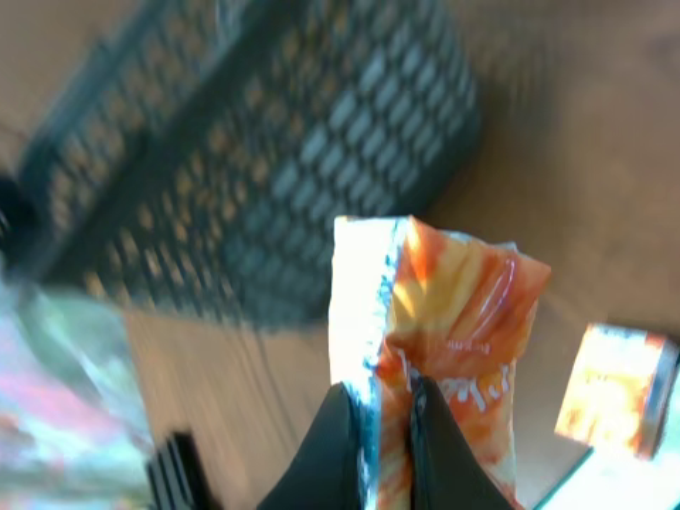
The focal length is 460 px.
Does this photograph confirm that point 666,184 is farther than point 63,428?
No

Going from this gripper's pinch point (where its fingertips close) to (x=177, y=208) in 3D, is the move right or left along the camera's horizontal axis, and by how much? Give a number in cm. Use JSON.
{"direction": "left", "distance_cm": 12.0}

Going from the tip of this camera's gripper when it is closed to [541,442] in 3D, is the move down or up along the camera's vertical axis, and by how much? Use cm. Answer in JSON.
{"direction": "down", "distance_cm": 10.3}

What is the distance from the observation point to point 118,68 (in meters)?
0.501

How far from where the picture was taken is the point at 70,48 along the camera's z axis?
66.2 cm

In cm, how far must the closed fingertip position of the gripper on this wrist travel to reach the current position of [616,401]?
25.3

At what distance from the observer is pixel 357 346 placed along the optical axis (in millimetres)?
88

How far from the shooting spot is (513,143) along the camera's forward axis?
44.7cm

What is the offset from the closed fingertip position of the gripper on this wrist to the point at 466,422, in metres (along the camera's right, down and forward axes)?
(0.021, 0.004, 0.008)

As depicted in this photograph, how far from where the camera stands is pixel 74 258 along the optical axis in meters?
0.316

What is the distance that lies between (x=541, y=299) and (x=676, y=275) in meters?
0.097

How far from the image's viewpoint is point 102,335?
2.960 ft

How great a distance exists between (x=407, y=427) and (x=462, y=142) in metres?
0.418

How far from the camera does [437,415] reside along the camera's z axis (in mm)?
75

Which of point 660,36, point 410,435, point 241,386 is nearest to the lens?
point 410,435

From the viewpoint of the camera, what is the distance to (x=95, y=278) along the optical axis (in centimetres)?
33.6

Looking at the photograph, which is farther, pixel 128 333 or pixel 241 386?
pixel 128 333

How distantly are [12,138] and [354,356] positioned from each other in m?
0.780

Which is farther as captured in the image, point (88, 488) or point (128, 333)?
point (88, 488)

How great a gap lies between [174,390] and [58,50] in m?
0.493

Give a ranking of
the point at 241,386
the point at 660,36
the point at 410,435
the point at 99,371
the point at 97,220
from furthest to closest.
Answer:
the point at 99,371, the point at 241,386, the point at 660,36, the point at 97,220, the point at 410,435

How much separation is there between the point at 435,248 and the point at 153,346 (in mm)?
718

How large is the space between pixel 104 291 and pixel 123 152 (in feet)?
0.376

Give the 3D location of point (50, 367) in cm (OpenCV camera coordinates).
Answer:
(-52.8, 20.6, 88.2)

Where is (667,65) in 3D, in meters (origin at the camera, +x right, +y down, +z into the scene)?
(0.286, -0.165, 0.375)

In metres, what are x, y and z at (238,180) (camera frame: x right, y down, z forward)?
(-0.073, -0.055, 0.345)

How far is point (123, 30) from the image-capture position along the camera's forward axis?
1.592 ft
